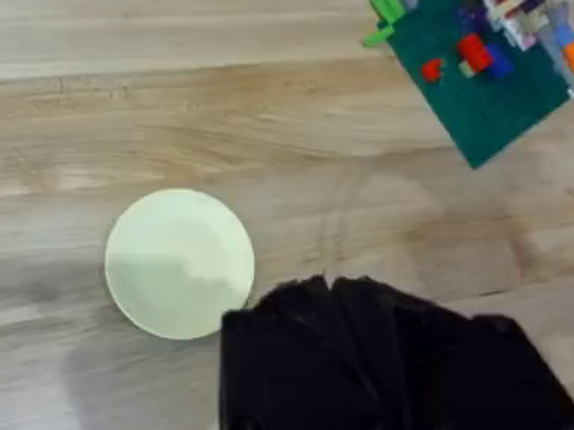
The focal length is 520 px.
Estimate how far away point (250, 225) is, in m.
0.43
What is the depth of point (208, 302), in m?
0.40
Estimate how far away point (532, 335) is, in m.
0.47
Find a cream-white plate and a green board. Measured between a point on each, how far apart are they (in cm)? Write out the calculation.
Cream-white plate: at (179, 254), depth ≈ 40.4 cm
Green board: at (488, 108), depth ≈ 49.6 cm
Offset in the image plane ≈ 31.7 cm
Depth offset = 49.6 − 40.4 = 9.2 cm
Distance = √(offset in the image plane² + depth offset²) = √(31.7² + 9.2²) = 33.0 cm
